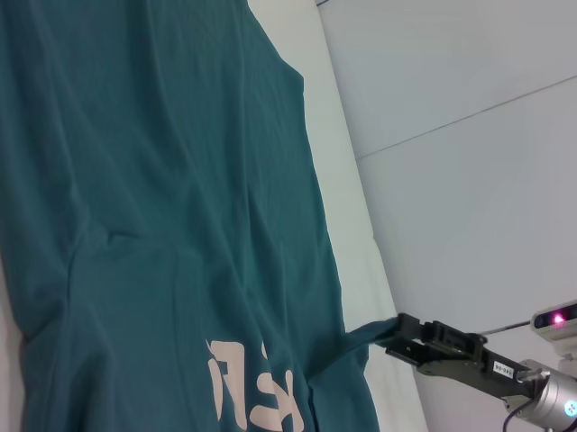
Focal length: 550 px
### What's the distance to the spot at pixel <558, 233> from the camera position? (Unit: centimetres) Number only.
86.0

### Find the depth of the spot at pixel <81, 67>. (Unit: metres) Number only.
0.296

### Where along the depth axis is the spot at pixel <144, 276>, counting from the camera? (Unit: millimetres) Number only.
270

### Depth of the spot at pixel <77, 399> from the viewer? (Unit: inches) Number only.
8.0

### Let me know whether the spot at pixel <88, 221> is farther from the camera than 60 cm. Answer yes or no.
No.

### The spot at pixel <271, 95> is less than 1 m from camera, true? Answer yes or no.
Yes.

